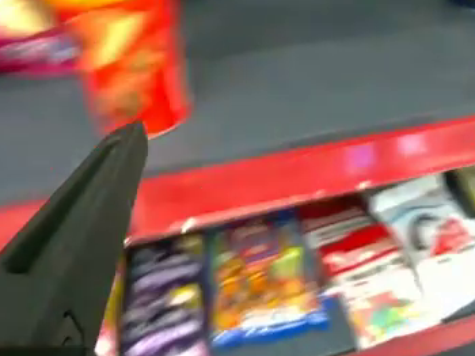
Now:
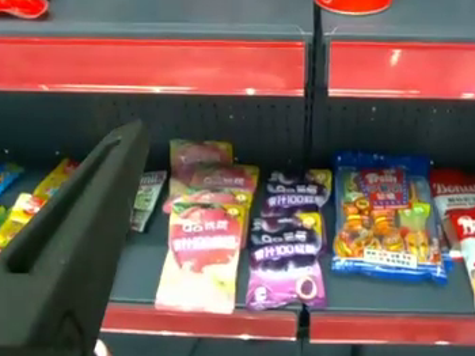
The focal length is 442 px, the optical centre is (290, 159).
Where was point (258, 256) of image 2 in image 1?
[137, 351]
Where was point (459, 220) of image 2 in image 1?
[329, 257]
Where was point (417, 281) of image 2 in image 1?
[301, 332]
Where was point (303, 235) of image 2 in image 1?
[179, 315]
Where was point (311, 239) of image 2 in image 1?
[189, 317]
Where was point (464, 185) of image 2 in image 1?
[330, 215]
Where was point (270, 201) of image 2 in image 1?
[142, 283]
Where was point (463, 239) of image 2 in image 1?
[334, 277]
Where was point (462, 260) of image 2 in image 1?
[339, 295]
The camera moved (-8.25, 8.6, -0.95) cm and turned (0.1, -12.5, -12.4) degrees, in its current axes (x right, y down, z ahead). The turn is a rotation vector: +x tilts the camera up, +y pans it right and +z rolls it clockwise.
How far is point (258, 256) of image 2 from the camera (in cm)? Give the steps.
Same point in image 1: (137, 351)
Lens distortion: small
With the camera's turn undone = (137, 351) rotated by (-0.1, 12.5, 12.4) degrees = (203, 316)
Shift in y = 316 − 256 = 60 px
Pixels from centre = 316 − 159 = 157 px
Depth = (focal length × move down − pixels from centre × move ahead) ÷ shift = (442 × 8.6 − 157 × (-0.95)) ÷ 60 = (3801.2 − (-149.15)) ÷ 60 = 3950.35 ÷ 60 = 65.8 cm
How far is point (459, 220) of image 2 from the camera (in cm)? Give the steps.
Same point in image 1: (329, 257)
Lens distortion: small
With the camera's turn undone = (329, 257) rotated by (-0.1, 12.5, 12.4) degrees = (405, 279)
Shift in y = 279 − 220 = 59 px
Pixels from centre = 279 − 159 = 120 px
Depth = (focal length × move down − pixels from centre × move ahead) ÷ shift = (442 × 8.6 − 120 × (-0.95)) ÷ 59 = (3801.2 − (-114)) ÷ 59 = 3915.2 ÷ 59 = 66.4 cm
